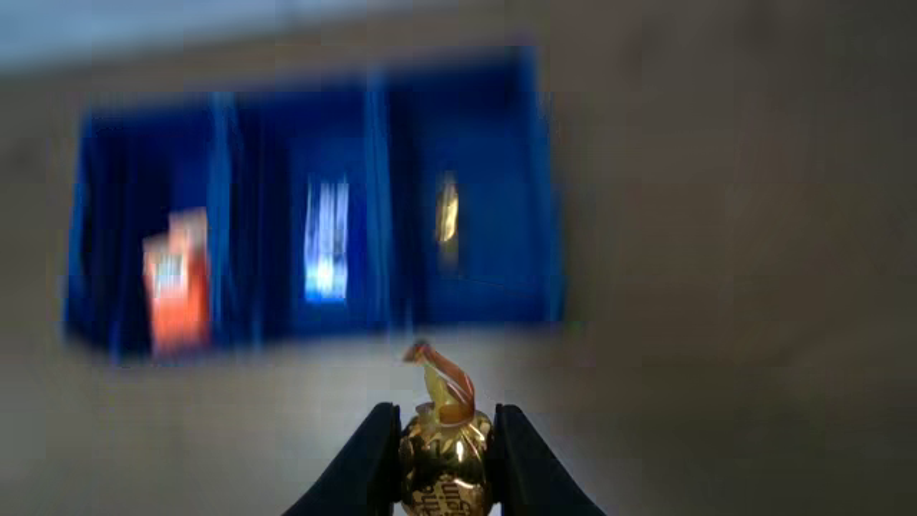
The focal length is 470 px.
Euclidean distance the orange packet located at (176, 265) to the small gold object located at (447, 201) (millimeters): 186
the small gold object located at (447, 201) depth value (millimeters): 344
